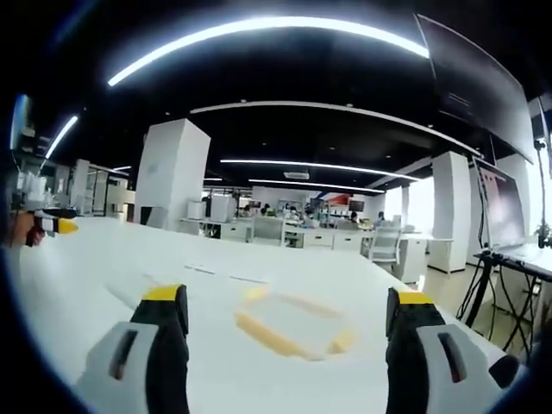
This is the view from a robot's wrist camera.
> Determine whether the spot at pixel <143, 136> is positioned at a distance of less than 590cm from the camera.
yes
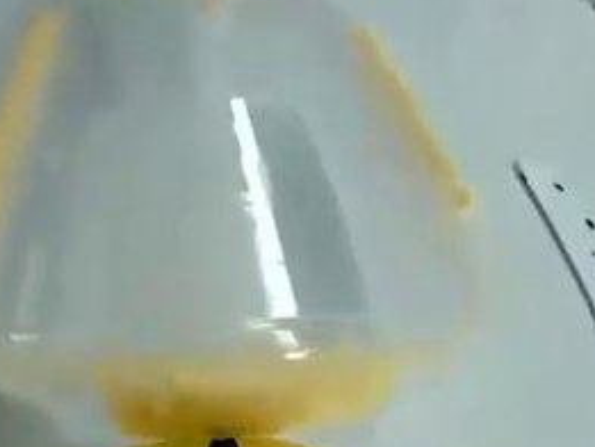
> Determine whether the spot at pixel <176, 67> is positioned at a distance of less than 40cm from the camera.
yes
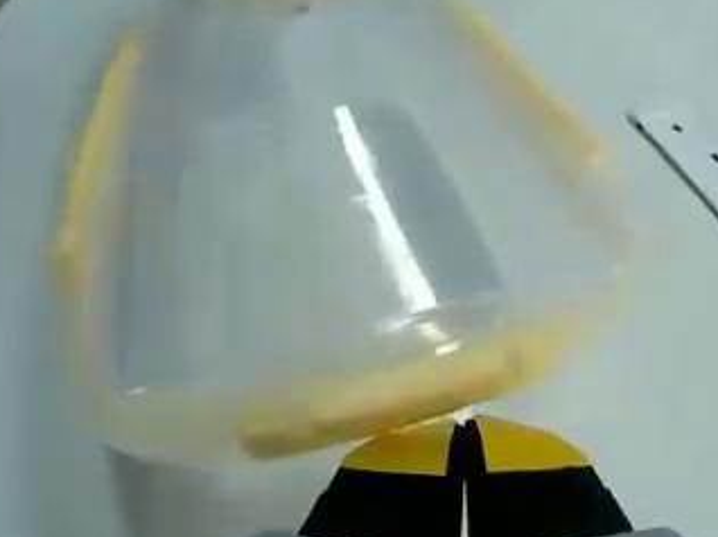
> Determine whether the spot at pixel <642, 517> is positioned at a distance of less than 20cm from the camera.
yes
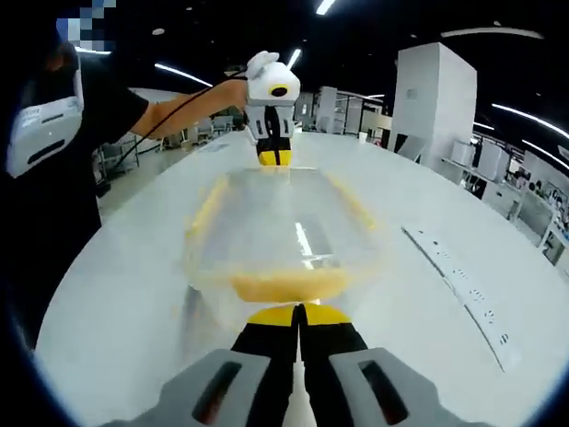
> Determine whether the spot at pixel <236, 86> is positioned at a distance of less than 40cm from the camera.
yes
